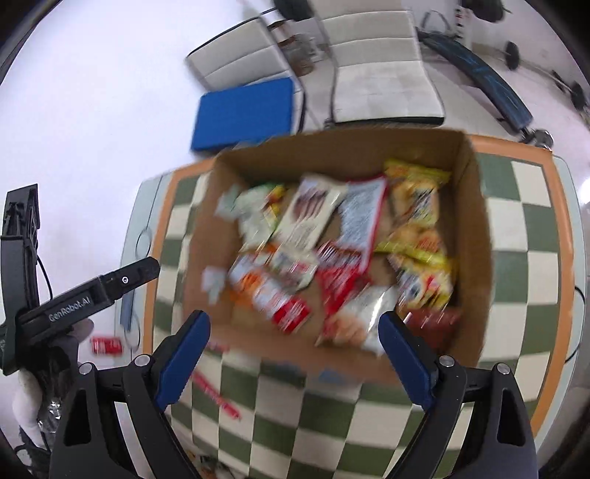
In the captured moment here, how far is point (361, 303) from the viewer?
0.252 metres

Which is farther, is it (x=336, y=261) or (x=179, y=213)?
(x=179, y=213)

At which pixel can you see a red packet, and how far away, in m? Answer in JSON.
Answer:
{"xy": [339, 284], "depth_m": 0.257}

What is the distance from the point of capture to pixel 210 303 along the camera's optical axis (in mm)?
312

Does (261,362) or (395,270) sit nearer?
(395,270)

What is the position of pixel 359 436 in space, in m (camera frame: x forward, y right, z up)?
(0.233, 0.094, -0.268)

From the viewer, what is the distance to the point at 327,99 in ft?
4.076

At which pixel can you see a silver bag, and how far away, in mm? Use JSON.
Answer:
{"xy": [363, 321], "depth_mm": 247}

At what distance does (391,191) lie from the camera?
0.863 feet

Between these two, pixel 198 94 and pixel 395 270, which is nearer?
pixel 395 270

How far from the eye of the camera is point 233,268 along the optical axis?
295 millimetres

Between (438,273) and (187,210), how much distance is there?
487 mm

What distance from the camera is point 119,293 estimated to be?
0.141m

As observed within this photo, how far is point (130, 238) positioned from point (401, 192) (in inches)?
28.92

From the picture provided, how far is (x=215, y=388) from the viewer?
345 mm

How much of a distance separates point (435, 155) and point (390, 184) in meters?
0.072

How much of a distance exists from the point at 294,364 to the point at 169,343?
0.135m

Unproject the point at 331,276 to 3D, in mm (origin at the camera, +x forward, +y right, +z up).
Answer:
(269, 46, -32)

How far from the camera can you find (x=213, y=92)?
0.819 m
